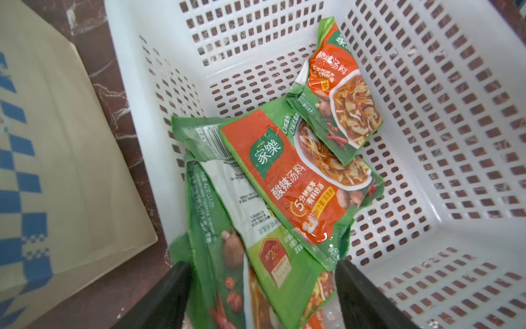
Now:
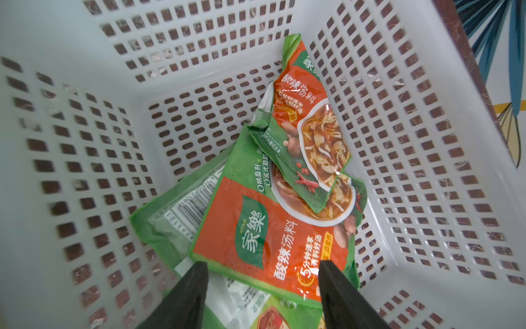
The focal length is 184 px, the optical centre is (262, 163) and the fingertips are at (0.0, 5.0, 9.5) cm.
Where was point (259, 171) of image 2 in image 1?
[288, 120]
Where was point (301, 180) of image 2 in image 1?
[330, 136]
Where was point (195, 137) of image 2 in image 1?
[244, 107]
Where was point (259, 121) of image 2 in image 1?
[295, 88]
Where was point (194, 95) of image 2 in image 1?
[244, 75]
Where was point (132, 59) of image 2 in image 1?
[202, 46]
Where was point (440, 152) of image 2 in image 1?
[492, 114]
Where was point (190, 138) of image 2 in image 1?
[241, 108]
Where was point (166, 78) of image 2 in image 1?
[224, 62]
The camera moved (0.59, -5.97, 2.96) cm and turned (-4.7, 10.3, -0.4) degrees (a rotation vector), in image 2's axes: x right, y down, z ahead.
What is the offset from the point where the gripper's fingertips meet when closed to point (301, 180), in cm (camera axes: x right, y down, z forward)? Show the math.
Same point in image 1: (330, 136)
Lens distortion: small
Corrected for the turn = (330, 136) rotated by (4.7, -10.3, 0.4) degrees = (295, 122)
Disparity in y = 122 - 180 = -58 px
Pixels from centre = 122 - 163 = -41 px
Depth = (focal length · move down - pixels from centre · move ahead) / disparity = (184 · (-5.97) - (-41) · 2.96) / (-58) = (-1098.48 - (-121.36)) / (-58) = -977.12 / (-58) = 16.8 cm
Right of the camera = (x - centre x) · depth / focal length = (301 - 262) · 16.8 / 184 = 3.6 cm
Down from the camera = (y - centre y) · depth / focal length = (180 - 163) · 16.8 / 184 = 1.6 cm
From the fingertips = (right, down, depth) - fingertips = (3.6, 1.6, 16.8) - (0.0, 5.0, 9.5) = (3.6, -3.4, 7.3) cm
Between the fingers? no
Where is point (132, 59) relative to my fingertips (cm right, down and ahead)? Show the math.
Same point in image 1: (202, 46)
Lens distortion: small, but non-square pixels can throw off triangulation
Depth by eye ≈ 15.2 cm
Right of the camera ≈ -10.8 cm
Down from the camera ≈ -8.1 cm
From the fingertips = (right, down, depth) - fingertips = (-10.8, -8.1, 15.2) - (0.0, 5.0, 9.5) = (-10.8, -13.1, 5.7) cm
Between the fingers? no
